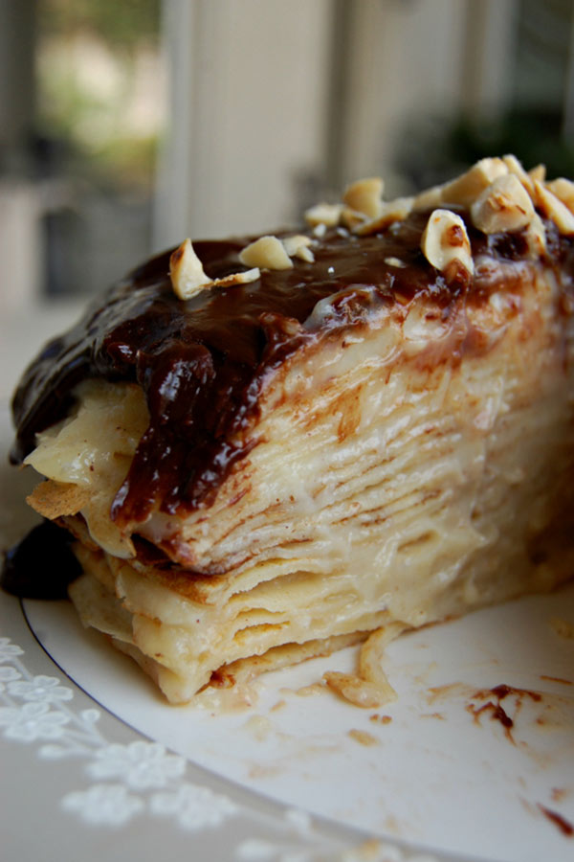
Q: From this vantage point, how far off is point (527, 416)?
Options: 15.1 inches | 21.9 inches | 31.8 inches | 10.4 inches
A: 10.4 inches
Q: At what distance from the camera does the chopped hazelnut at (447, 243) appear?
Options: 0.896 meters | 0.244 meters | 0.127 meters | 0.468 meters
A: 0.244 meters
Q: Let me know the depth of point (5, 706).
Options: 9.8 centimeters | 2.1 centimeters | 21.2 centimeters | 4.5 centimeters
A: 21.2 centimeters
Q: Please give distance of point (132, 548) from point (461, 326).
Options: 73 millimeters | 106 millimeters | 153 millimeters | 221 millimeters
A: 73 millimeters
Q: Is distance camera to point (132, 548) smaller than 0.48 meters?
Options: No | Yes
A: Yes
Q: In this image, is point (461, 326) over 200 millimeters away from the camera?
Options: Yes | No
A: Yes
